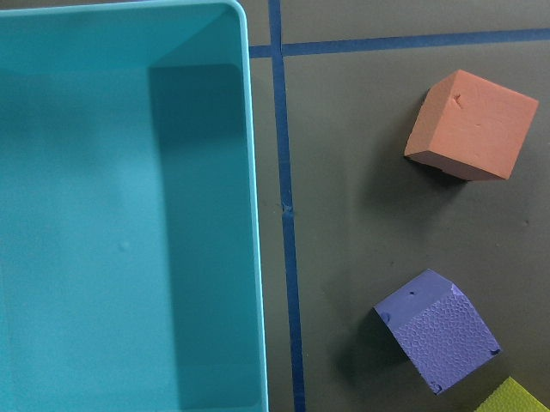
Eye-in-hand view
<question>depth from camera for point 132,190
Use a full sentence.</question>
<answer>The estimated depth of point 132,190 from the camera is 13.5 in.</answer>
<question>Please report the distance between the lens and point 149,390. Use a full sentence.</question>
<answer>Relative to the camera, point 149,390 sits at a depth of 14.0 in.</answer>
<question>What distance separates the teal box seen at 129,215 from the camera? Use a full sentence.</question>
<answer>Seen from the camera, the teal box seen at 129,215 lies at a depth of 13.5 in.</answer>
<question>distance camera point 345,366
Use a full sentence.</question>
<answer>In this image, the depth of point 345,366 is roughly 14.0 in.</answer>
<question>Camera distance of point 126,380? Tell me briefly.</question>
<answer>The range from the camera to point 126,380 is 14.0 in.</answer>
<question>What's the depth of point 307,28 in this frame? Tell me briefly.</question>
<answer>The camera is separated from point 307,28 by 13.1 in.</answer>
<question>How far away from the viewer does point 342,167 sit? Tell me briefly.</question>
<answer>The depth of point 342,167 is 13.5 in.</answer>
